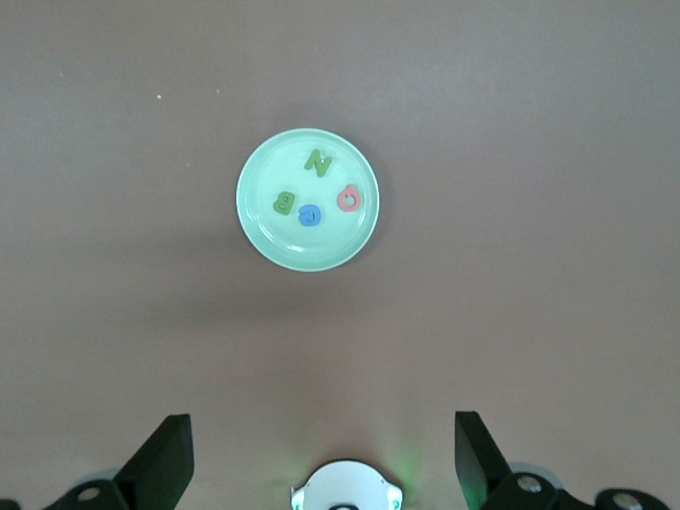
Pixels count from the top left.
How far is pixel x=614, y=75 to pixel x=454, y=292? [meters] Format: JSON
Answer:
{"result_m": 0.372}
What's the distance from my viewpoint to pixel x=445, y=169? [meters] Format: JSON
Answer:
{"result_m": 0.631}
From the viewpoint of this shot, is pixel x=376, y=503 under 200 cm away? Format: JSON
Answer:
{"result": true}
